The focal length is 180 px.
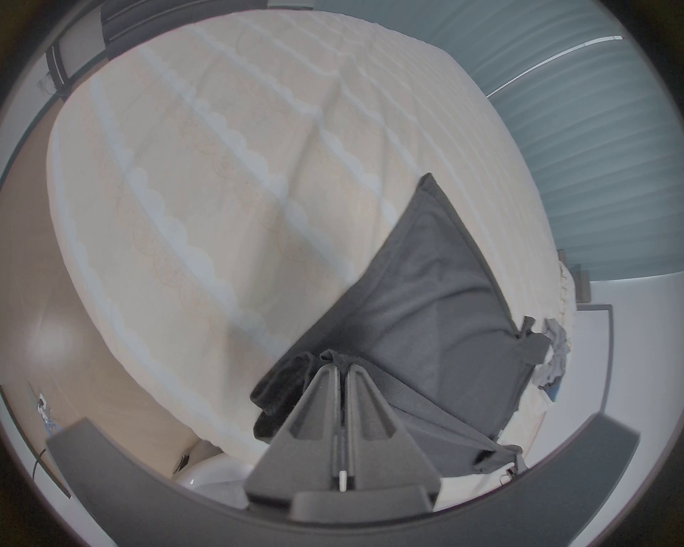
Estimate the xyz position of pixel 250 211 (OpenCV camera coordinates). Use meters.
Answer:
(-0.063, -0.044, 0.119)

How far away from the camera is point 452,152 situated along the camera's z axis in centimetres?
24.1

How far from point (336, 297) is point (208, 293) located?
0.297ft

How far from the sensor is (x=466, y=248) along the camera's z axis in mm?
209

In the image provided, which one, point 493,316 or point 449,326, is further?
point 493,316

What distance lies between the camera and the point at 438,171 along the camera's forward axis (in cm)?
21.4

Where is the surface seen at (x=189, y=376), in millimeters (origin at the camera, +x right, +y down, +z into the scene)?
(-103, 70, 93)

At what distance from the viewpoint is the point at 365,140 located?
167 mm

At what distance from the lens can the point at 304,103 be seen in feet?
0.464

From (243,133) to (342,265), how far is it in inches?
5.43

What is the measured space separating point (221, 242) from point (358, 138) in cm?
16.2

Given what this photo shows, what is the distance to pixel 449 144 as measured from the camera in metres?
0.239

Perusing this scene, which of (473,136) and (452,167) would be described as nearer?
(452,167)

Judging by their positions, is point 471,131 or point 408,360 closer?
point 408,360

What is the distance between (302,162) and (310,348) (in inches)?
5.75

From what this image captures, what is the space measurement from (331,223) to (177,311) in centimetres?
12.8

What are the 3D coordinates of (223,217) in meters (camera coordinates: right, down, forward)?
(-0.080, -0.039, 0.111)

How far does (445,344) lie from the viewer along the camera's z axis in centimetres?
18.0

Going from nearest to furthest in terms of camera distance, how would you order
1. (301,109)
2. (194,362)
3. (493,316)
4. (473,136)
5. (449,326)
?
(194,362)
(301,109)
(449,326)
(493,316)
(473,136)

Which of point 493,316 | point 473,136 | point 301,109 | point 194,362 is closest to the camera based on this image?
point 194,362

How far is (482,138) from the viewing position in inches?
13.02

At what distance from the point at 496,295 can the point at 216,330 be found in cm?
35.6

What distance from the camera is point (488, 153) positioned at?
325 mm
